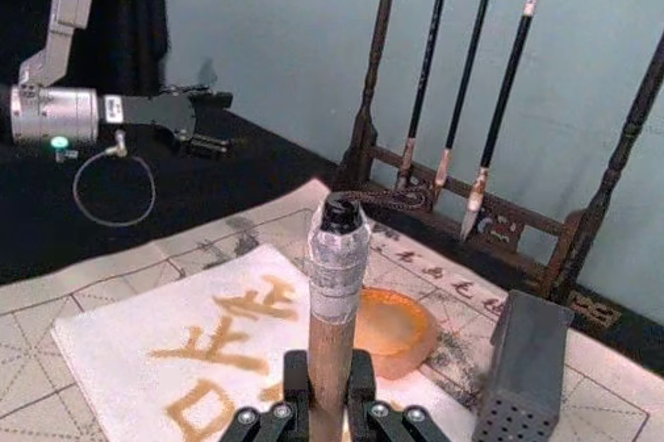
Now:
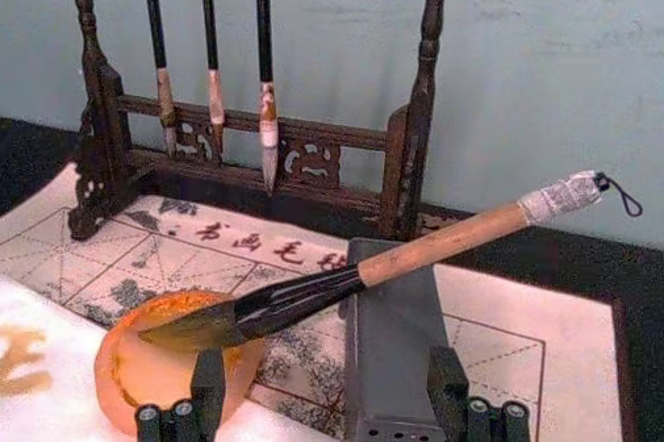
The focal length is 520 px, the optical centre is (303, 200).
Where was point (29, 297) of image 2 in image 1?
[285, 263]
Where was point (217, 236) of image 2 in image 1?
[411, 260]
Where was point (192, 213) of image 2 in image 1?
[395, 239]
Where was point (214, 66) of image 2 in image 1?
[450, 146]
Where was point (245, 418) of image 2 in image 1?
[414, 380]
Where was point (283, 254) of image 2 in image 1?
[457, 288]
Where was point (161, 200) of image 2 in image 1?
[373, 223]
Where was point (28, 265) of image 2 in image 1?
[283, 241]
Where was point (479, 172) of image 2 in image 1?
[636, 274]
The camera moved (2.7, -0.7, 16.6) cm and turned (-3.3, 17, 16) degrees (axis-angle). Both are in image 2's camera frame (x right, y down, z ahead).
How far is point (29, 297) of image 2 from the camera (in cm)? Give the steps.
Match in image 1: (285, 263)
Lens distortion: small
Without the rotation = (285, 263) rotated by (3.3, -17, -16) degrees = (142, 260)
Shift in x = 142 - 29 = 113 px
Pixels from centre = 142 - 303 = -161 px
Depth = (focal length * move right - pixels from centre * move ahead) / shift = (520 * 2.7 - (-161) * 16.6) / 113 = (1404 - (-2672.6)) / 113 = 4076.6 / 113 = 36.1 cm
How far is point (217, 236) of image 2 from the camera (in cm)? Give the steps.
Match in image 1: (411, 260)
Lens distortion: small
Without the rotation = (411, 260) rotated by (3.3, -17, -16) degrees = (265, 219)
Shift in x = 265 - 217 = 48 px
Pixels from centre = 265 - 303 = -38 px
Depth = (focal length * move right - pixels from centre * move ahead) / shift = (520 * 2.7 - (-38) * 16.6) / 48 = (1404 - (-630.8)) / 48 = 2034.8 / 48 = 42.4 cm
